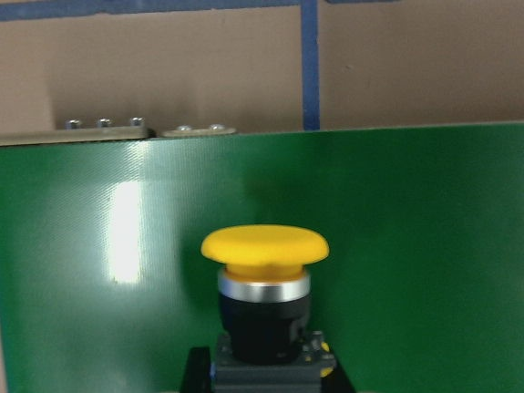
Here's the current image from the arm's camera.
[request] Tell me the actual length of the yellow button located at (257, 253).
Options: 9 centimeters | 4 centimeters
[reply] 4 centimeters
